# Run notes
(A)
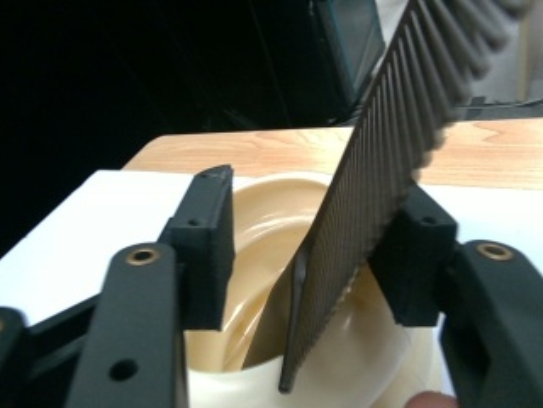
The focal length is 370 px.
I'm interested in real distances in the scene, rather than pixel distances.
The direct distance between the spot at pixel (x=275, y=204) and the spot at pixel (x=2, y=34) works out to 1.127 m.
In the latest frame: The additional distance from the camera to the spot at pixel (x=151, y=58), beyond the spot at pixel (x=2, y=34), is 0.310 m.
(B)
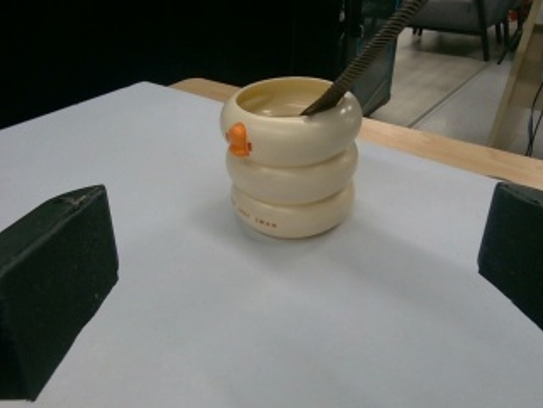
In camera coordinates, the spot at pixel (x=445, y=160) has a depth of 0.410 m.
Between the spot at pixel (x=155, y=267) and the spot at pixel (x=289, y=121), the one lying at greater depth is the spot at pixel (x=155, y=267).
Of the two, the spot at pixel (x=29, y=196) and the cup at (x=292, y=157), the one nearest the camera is the cup at (x=292, y=157).
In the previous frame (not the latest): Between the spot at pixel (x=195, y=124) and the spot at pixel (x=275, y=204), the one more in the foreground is the spot at pixel (x=275, y=204).
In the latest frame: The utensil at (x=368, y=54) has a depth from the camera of 0.231 m.
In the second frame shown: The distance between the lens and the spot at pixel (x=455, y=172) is 0.355 m.
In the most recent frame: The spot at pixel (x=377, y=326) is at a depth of 0.223 m.
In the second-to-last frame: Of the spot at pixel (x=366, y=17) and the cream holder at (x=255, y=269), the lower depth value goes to the cream holder at (x=255, y=269).
